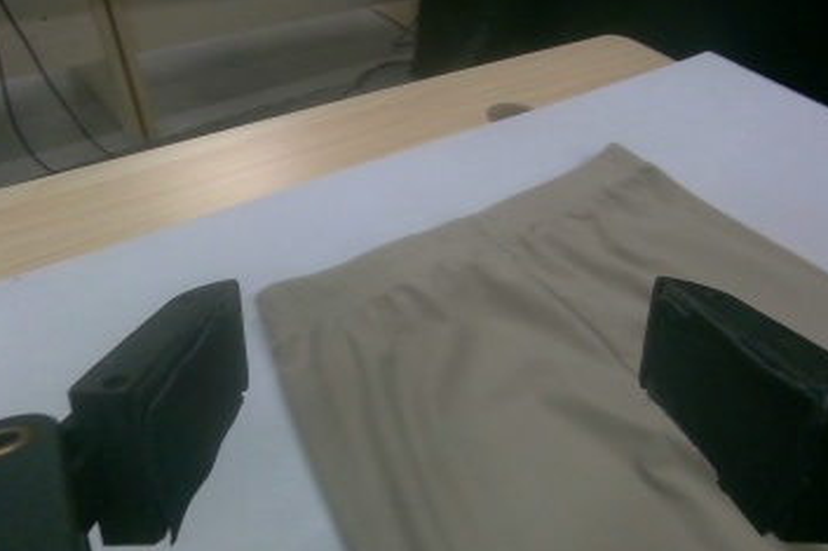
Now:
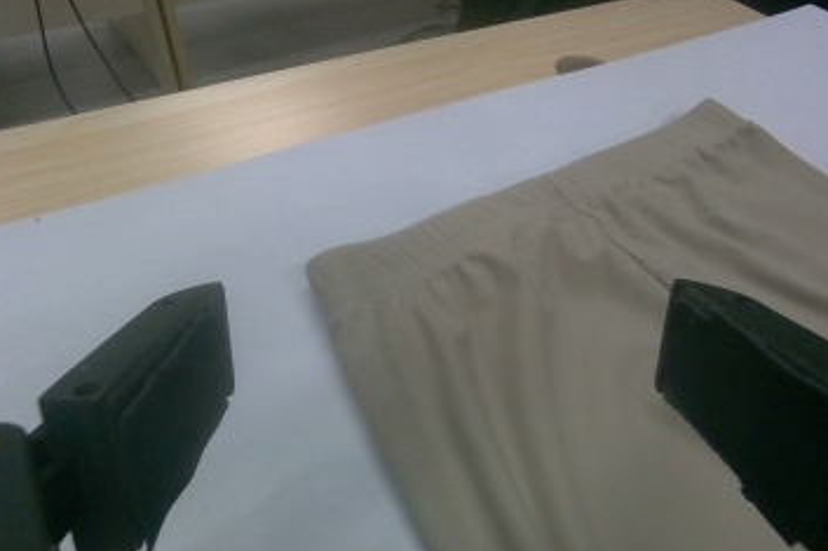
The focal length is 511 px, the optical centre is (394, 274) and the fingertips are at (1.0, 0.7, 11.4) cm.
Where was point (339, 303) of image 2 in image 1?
[281, 329]
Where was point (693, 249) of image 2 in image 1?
[597, 277]
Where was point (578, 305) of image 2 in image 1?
[493, 329]
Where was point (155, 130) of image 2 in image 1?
[125, 187]
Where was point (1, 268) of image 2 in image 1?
out of view
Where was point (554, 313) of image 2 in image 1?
[471, 336]
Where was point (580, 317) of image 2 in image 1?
[495, 339]
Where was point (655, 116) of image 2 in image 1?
[570, 158]
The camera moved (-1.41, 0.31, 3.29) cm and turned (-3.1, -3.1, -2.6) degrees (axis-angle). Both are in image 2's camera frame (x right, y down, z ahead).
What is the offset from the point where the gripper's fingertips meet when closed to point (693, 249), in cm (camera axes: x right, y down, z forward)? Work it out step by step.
Same point in image 1: (597, 277)
Lens distortion: small
With the camera's turn undone = (597, 277) rotated by (3.1, 3.1, 2.6) degrees = (630, 259)
Disparity in x = 630 - 693 = -63 px
Pixels from centre = 630 - 394 = 236 px
Depth = (focal length * move right - pixels from centre * move ahead) / disparity = (511 * (-1.41) - 236 * 3.29) / (-63) = (-720.51 - 776.44) / (-63) = -1496.95 / (-63) = 23.8 cm
Right of the camera = (x - centre x) * depth / focal length = (693 - 394) * 23.8 / 511 = 13.9 cm
Down from the camera = (y - centre y) * depth / focal length = (249 - 274) * 23.8 / 511 = -1.2 cm
Offset = (right, down, depth) - fingertips = (13.9, -1.2, 23.8) - (1.0, 0.7, 11.4) = (12.9, -1.9, 12.4) cm
Between the fingers? no
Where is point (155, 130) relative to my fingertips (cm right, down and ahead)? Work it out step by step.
Same point in image 1: (125, 187)
Lens distortion: small, but the parallax is too slight for a reliable depth
Depth: about 28.7 cm
Right of the camera = (x - centre x) * depth / focal length = (155 - 394) * 28.7 / 511 = -13.4 cm
Down from the camera = (y - centre y) * depth / focal length = (130 - 274) * 28.7 / 511 = -8.1 cm
Offset = (right, down, depth) - fingertips = (-13.4, -8.1, 28.7) - (1.0, 0.7, 11.4) = (-14.4, -8.8, 17.3) cm
Between the fingers? no
